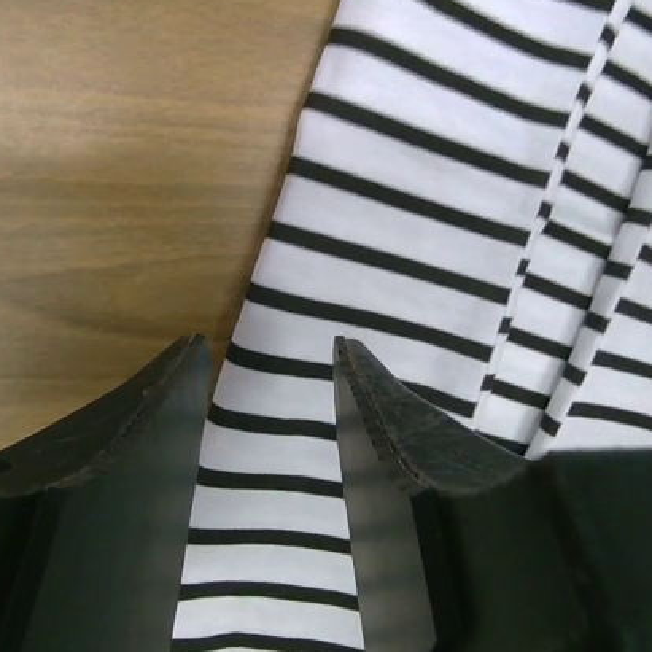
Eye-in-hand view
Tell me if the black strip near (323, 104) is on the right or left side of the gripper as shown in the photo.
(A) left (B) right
B
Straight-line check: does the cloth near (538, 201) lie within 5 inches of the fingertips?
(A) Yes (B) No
A
